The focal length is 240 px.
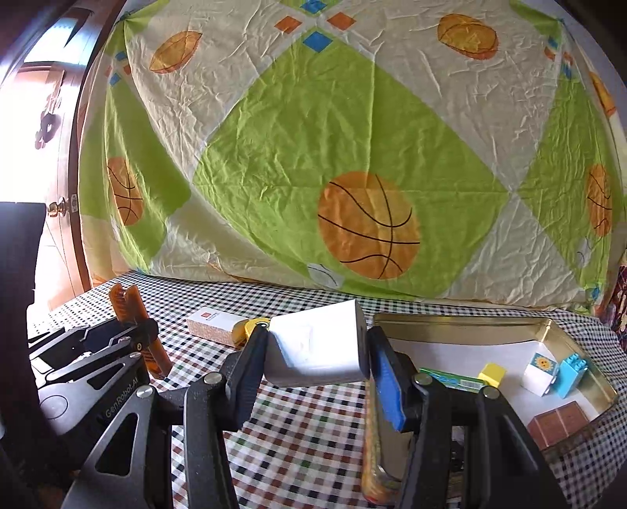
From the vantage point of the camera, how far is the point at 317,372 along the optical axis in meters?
0.097

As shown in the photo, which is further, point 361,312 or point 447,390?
point 361,312

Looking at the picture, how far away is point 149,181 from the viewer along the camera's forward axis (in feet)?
1.247

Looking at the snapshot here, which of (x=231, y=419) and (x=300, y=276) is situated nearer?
(x=231, y=419)

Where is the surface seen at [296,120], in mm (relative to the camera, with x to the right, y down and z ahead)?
(-29, -219, 305)

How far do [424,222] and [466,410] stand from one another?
12.16 inches

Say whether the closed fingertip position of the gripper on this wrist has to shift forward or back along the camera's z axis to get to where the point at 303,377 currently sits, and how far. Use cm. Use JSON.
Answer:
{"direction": "back", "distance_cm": 2.9}

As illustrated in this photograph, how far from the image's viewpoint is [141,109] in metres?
0.338

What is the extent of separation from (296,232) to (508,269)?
369 mm

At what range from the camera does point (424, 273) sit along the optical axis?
35.1 centimetres

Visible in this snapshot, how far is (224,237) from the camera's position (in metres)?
0.418

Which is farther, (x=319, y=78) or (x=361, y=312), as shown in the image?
(x=319, y=78)

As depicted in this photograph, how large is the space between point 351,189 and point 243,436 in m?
0.325

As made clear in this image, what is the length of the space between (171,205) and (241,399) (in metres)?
0.449

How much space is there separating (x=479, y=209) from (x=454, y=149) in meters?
0.100

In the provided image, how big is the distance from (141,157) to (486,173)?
2.100 ft

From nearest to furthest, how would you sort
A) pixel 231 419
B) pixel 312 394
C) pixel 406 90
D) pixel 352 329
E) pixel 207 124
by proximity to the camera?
pixel 231 419, pixel 352 329, pixel 312 394, pixel 406 90, pixel 207 124

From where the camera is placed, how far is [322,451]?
15.1cm

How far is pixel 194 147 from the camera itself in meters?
0.342

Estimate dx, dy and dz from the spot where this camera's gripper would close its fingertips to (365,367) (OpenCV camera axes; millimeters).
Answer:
(20, 5, -34)

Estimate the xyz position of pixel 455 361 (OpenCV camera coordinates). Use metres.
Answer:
(0.167, 0.110, 0.240)

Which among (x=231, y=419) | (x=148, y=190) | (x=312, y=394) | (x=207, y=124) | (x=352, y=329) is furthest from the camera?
(x=148, y=190)

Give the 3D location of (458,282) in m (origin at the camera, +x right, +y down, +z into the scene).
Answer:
(0.232, 0.020, 0.346)

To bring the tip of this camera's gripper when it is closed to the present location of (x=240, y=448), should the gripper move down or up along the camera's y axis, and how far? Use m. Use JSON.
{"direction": "down", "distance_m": 0.107}

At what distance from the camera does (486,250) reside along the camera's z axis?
0.318 metres

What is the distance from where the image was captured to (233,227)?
0.404 m

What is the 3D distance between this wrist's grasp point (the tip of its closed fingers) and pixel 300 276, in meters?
0.300
